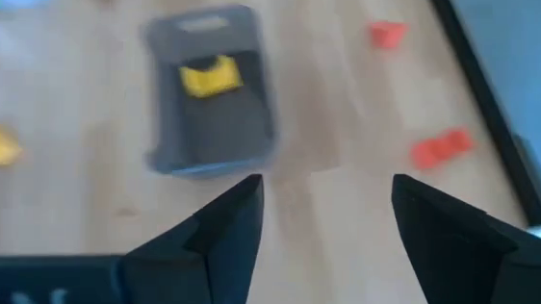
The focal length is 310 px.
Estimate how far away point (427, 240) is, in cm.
8.1
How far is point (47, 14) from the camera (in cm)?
47.9
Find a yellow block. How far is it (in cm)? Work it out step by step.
Pixel: (217, 81)
Edge pixels: (184, 85), (237, 69)
Span in pixels = √((237 − 184)² + (85 − 69)²) = 55 px
Real span ≈ 7.4 cm
Distance = focal length × real span ÷ span in pixels = 310 × 7.4 ÷ 55 = 41.7 cm
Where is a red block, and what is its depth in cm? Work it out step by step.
Pixel: (386, 31)
Edge pixels: (371, 35), (403, 35)
Span in pixels = 403 − 371 = 32 px
Real span ≈ 4.6 cm
Distance = focal length × real span ÷ span in pixels = 310 × 4.6 ÷ 32 = 44.6 cm
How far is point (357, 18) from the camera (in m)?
0.473
